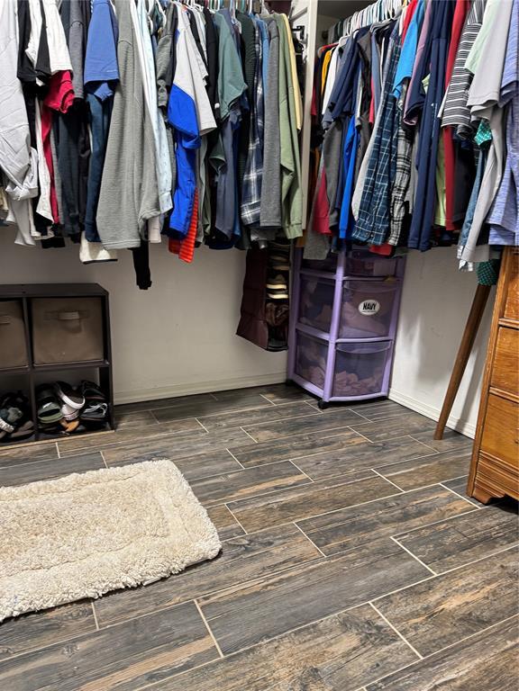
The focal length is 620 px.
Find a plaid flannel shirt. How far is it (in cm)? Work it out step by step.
Location: (381, 160)
Endpoints: (372, 243), (396, 27)
Size in pixels = √((396 − 372)² + (243 − 27)²) = 217 px
True size ≈ 76.8 cm
Depth = focal length × true size / size in pixels = 620 × 76.8 / 217 = 219.4 cm
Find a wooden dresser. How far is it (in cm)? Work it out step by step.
Location: (499, 395)
Endpoints: (485, 503), (510, 247)
Size in pixels = √((510 − 485)² + (503 − 247)²) = 257 px
True size ≈ 78.8 cm
Depth = focal length × true size / size in pixels = 620 × 78.8 / 257 = 190.1 cm
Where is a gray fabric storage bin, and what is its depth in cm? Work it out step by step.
Location: (67, 329)
Endpoints: (32, 333), (102, 327)
Size in pixels = √((102 − 32)² + (333 − 327)²) = 70 px
True size ≈ 25.3 cm
Depth = focal length × true size / size in pixels = 620 × 25.3 / 70 = 224.1 cm
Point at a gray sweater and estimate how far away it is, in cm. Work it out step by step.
Location: (272, 136)
Endpoints: (270, 226), (272, 17)
Size in pixels = √((272 − 270)² + (226 − 17)²) = 209 px
True size ≈ 73.6 cm
Depth = focal length × true size / size in pixels = 620 × 73.6 / 209 = 218.3 cm
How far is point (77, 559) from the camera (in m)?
1.664
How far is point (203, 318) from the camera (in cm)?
277.2
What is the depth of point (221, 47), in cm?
209.9
